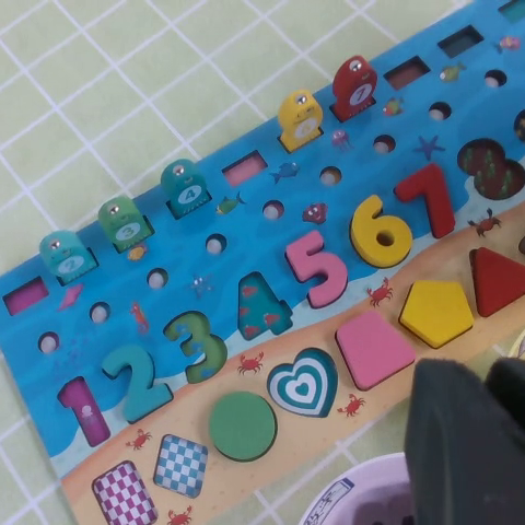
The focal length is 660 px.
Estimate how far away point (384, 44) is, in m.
0.421
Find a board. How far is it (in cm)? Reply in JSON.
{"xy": [181, 336], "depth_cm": 36.7}
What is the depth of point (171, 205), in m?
0.395
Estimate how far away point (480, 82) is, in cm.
39.5
